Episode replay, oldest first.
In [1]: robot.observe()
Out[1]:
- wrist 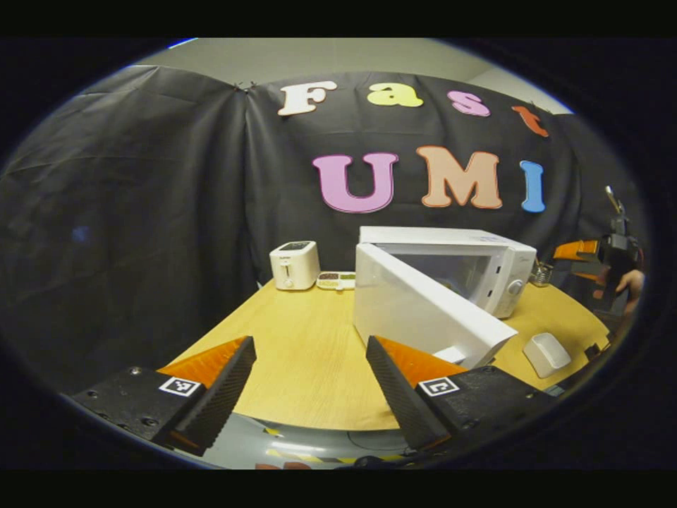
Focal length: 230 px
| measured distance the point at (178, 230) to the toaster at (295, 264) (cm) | 42.5 |
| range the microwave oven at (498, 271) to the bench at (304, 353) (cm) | 48.3 |
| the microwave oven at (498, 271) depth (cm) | 42.6 |
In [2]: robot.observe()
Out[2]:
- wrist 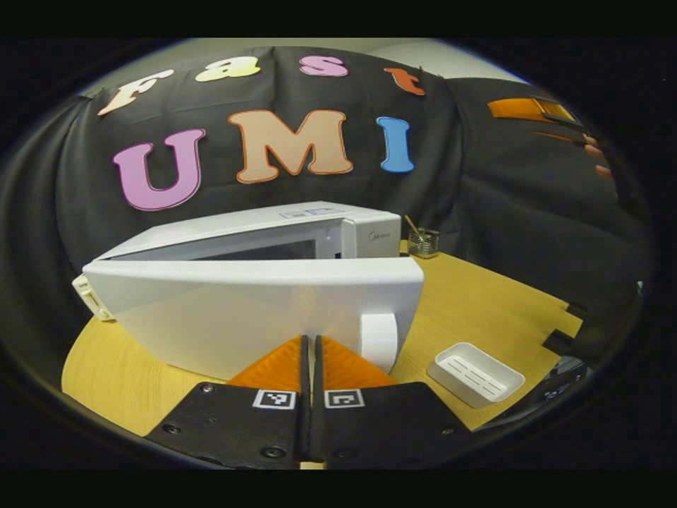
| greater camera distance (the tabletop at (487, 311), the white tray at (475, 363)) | tabletop |
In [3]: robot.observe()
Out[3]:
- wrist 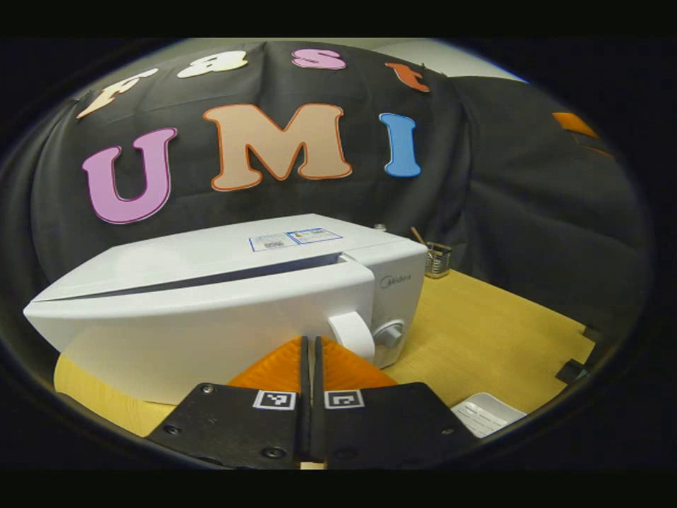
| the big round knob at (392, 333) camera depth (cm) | 20.2 |
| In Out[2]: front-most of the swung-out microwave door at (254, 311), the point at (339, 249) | swung-out microwave door at (254, 311) |
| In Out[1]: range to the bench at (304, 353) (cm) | 42.5 |
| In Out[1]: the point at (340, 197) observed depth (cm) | 83.6 |
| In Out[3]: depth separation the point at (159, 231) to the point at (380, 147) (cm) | 16.9 |
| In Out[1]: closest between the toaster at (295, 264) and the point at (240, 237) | toaster at (295, 264) |
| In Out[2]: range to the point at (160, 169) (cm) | 45.1 |
